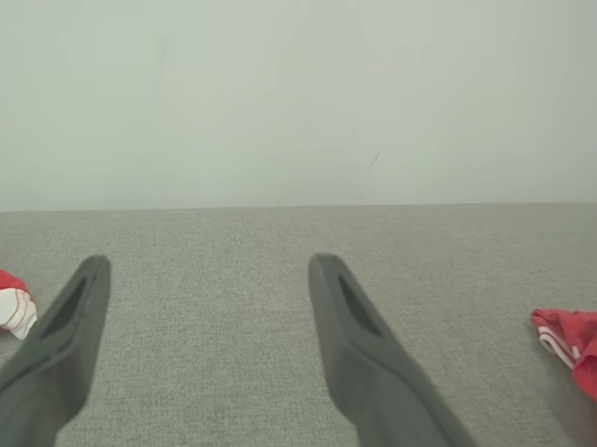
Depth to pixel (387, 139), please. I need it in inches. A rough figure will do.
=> Approximately 26 inches
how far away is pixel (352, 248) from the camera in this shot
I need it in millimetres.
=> Approximately 405 millimetres
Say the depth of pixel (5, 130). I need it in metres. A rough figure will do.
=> Approximately 0.54 metres
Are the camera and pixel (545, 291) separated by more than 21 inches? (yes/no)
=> No
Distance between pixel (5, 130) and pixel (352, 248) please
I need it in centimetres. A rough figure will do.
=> Approximately 43 centimetres
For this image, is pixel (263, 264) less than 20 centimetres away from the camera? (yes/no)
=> No
